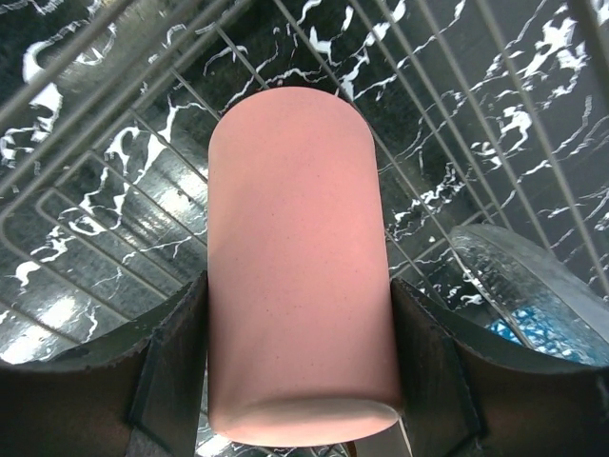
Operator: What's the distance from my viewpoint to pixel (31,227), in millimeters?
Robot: 227 millimeters
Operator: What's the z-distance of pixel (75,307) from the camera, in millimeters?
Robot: 257 millimeters
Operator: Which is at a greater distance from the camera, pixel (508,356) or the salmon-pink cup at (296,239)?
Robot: The salmon-pink cup at (296,239)
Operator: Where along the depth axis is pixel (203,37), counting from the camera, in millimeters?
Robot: 200 millimeters
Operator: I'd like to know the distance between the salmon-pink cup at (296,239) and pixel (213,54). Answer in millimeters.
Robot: 139 millimeters
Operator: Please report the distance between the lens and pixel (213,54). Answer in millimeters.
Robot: 205 millimeters
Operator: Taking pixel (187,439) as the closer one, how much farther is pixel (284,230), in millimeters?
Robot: 23 millimeters
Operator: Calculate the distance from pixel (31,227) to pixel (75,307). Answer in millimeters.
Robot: 63 millimeters
